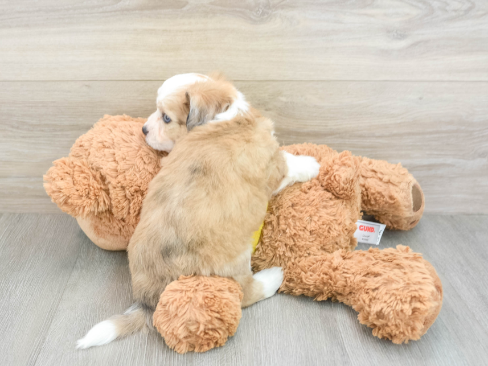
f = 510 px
Input: Grasp planning: width of the puppy seen at x=204, y=197 (cm)? Just the number.
Output: 11.7
Input: Compute the norm of the vector from the stuffed animal seen at x=283, y=235 to the puppy seen at x=204, y=197. (Unit: cm) Just the number.
Output: 12.2
Input: 10 cm of clearance, enough for the stuffed animal? Answer yes or no.
Output: No
Input: Sanity check: how long is the stuffed animal really (cm)? Just the number.
Output: 44.3
